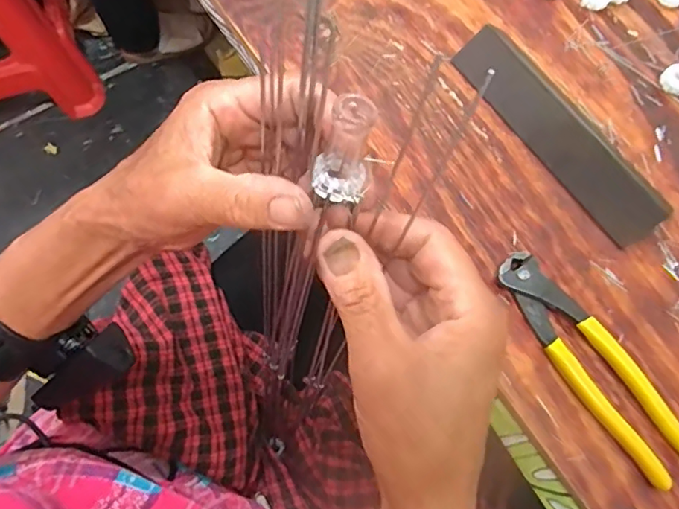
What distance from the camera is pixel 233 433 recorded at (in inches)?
17.66

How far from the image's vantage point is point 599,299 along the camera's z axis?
1.268 ft

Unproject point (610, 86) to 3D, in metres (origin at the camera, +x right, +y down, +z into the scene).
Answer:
(0.215, -0.134, 0.439)

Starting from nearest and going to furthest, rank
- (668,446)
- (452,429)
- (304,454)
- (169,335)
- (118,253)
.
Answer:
1. (452,429)
2. (118,253)
3. (668,446)
4. (169,335)
5. (304,454)

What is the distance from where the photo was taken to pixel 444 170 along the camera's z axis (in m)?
0.41

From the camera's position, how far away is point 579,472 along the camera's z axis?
0.35 metres

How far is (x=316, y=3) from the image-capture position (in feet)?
1.50

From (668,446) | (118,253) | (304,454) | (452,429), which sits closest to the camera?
(452,429)

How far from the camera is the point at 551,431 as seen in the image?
0.36 m

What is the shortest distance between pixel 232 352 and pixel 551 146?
30.5 centimetres

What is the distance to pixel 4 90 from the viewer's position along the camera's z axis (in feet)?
3.66

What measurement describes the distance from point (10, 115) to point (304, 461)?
119.2 cm

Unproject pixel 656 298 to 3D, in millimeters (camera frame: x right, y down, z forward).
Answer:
(223, 31, 389)

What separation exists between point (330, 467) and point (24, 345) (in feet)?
0.82

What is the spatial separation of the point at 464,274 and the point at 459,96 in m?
0.25

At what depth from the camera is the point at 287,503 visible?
453mm

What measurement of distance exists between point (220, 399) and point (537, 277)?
0.881 ft

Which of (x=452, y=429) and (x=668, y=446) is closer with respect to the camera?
(x=452, y=429)

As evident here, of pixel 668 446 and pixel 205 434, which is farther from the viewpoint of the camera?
pixel 205 434

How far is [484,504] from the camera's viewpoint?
0.52 metres

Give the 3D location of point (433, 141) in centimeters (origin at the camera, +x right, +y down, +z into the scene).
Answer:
(7.2, -8.7, 42.1)

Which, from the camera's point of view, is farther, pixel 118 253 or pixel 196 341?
pixel 196 341
